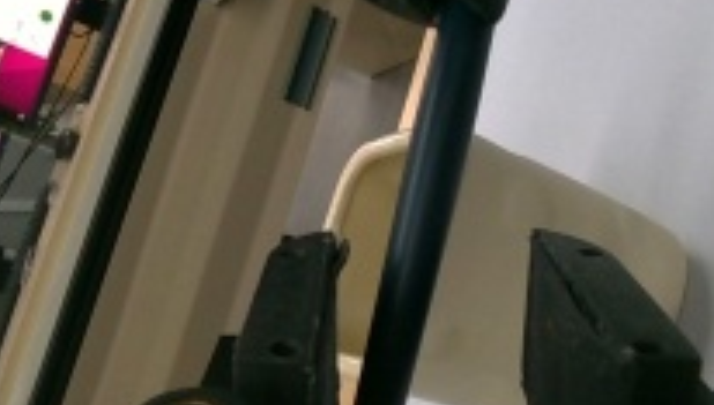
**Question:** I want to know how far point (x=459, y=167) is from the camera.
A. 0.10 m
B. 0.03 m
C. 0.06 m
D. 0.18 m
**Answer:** A. 0.10 m

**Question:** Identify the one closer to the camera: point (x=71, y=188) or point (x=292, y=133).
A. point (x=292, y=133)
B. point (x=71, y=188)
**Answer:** B. point (x=71, y=188)

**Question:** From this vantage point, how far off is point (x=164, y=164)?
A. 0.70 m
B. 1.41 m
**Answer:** B. 1.41 m

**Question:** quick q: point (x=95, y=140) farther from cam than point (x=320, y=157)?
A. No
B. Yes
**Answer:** A. No

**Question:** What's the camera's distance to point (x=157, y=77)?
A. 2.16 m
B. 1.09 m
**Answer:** B. 1.09 m

